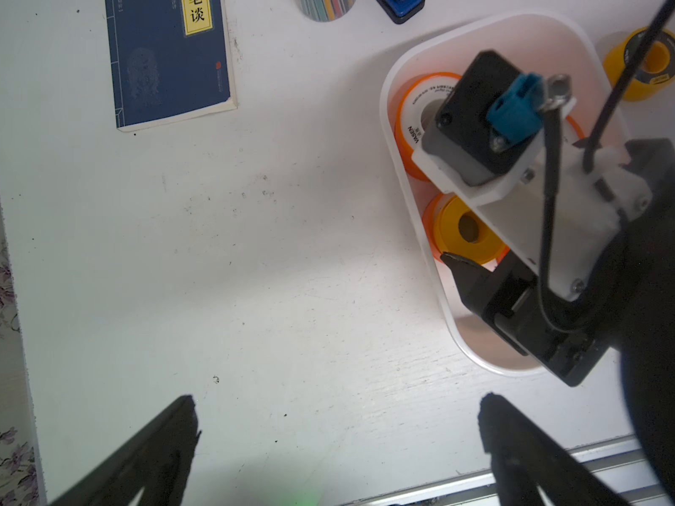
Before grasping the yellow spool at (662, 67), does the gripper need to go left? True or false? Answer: false
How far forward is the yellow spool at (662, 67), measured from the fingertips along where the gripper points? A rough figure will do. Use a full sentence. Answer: Along where the gripper points, the separation between its tips and the yellow spool at (662, 67) is 9 inches.
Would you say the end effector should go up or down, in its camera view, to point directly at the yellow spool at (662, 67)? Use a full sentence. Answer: For pointing at the yellow spool at (662, 67), the required shift in the wrist image is up.
